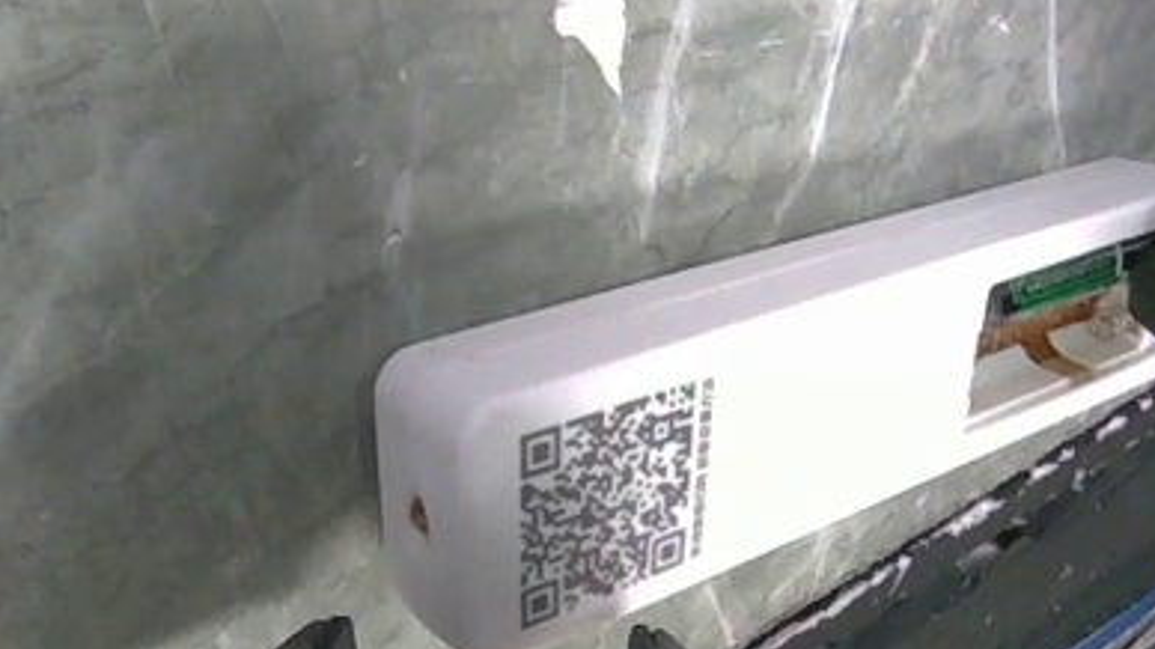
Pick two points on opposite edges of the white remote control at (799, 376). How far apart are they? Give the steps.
Actual size ≈ 4.0 cm
Endpoints: (764, 247), (839, 520)
Size in pixels = √((839 − 764)² + (520 − 247)²) = 283 px
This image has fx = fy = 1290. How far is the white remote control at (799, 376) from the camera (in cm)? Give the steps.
Distance = focal length × actual size ÷ size in pixels = 1290 × 4.0 ÷ 283 = 18.2 cm
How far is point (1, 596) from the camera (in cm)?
14.1
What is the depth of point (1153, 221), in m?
0.198
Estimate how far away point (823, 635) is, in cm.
23.3
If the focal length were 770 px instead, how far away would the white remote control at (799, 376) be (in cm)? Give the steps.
Distance = focal length × actual size ÷ size in pixels = 770 × 4.0 ÷ 283 = 10.9 cm
